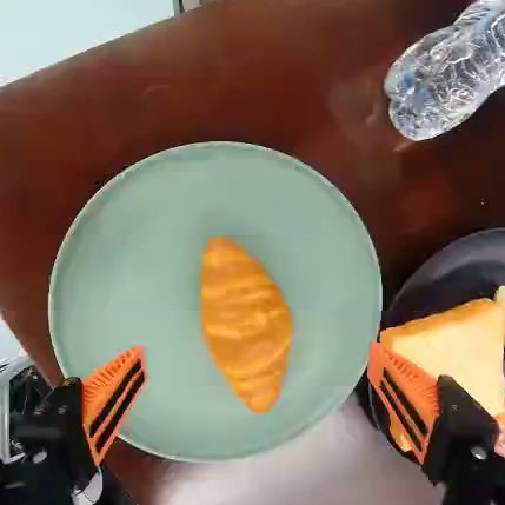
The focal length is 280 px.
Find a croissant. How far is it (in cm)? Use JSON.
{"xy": [246, 319], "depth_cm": 19.5}
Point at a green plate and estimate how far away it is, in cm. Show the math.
Location: (123, 291)
Opposite edges: (111, 181), (321, 417)
Size in pixels = sqrt((321 - 111)^2 + (417 - 181)^2) = 316 px
Physical size ≈ 25.4 cm
Distance = focal length * physical size / size in pixels = 280 * 25.4 / 316 = 22.5 cm
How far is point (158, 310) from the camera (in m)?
0.223
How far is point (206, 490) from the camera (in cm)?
26.7
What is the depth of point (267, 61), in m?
0.209
